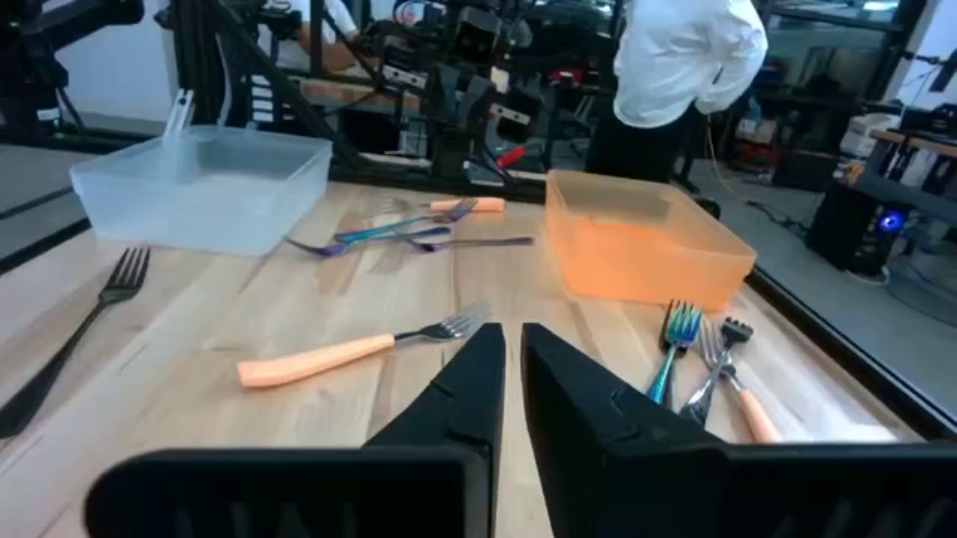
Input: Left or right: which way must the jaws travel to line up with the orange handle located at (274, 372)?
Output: left
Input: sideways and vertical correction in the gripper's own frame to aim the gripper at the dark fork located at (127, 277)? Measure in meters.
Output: 0.285 to the left / 0.084 down
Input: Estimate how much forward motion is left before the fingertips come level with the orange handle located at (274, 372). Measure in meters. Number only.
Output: 0.160
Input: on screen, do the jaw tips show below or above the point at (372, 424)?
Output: above
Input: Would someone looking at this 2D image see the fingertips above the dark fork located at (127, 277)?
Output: no
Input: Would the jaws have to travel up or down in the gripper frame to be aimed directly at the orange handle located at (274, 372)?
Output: down
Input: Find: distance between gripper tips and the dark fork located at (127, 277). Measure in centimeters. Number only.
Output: 39.2
